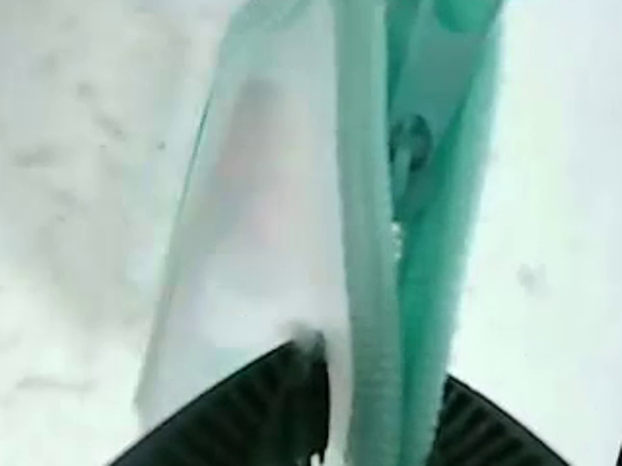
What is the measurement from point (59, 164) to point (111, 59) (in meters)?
0.040

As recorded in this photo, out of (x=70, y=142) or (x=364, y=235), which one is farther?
(x=70, y=142)

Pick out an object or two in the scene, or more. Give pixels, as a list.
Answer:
- pouch (284,166)

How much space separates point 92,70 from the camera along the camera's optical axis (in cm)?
30.6

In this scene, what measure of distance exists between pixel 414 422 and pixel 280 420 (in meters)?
0.019

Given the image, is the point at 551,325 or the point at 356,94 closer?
the point at 356,94

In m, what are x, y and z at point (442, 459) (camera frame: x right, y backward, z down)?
(0.017, -0.115, 0.030)

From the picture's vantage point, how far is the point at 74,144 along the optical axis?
0.308 meters

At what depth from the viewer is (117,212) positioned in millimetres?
321

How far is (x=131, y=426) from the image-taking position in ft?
1.123

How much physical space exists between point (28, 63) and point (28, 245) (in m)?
0.061

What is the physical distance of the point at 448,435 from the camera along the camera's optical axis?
0.120 metres

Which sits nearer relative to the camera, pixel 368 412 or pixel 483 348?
pixel 368 412

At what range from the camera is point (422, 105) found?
135 mm

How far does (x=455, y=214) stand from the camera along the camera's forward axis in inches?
5.32

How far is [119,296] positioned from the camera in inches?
12.90

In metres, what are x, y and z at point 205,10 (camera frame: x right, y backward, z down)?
(-0.038, -0.320, -0.080)
